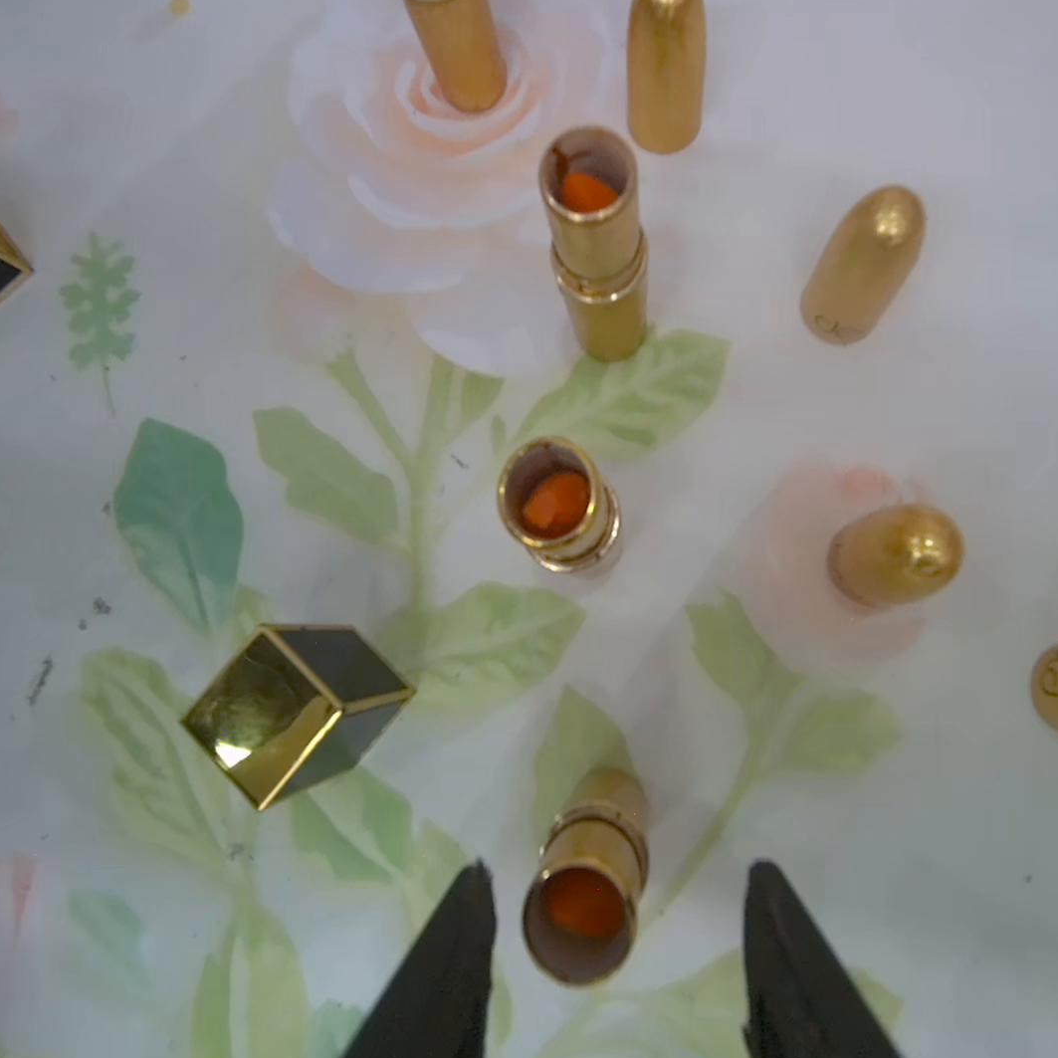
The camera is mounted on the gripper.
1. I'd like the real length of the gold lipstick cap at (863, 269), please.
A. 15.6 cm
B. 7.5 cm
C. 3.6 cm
C.
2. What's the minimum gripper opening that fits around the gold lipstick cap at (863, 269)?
1.7 cm
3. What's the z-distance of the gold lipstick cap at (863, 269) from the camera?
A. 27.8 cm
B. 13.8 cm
B.
